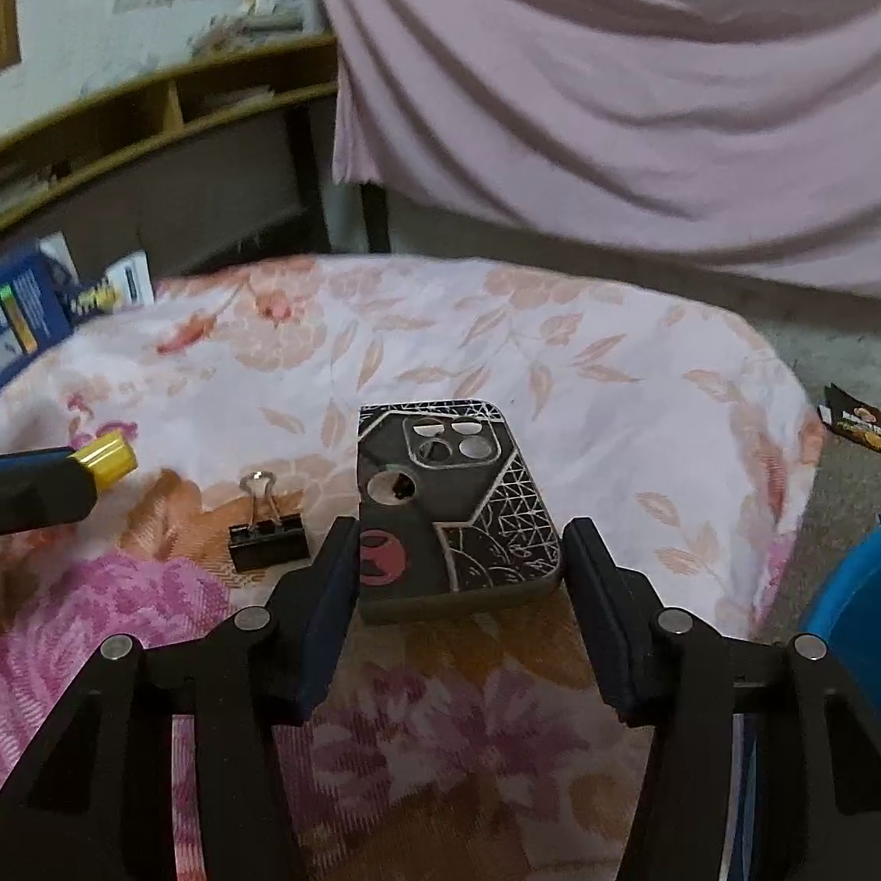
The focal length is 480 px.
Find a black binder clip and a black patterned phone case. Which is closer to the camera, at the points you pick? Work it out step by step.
Black binder clip: at (273, 540), depth ≈ 13.2 cm
Black patterned phone case: at (459, 533), depth ≈ 9.6 cm
Comparison: 9.6 < 13.2
Answer: black patterned phone case
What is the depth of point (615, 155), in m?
0.775
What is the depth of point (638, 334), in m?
0.203
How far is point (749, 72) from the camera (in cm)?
55.8
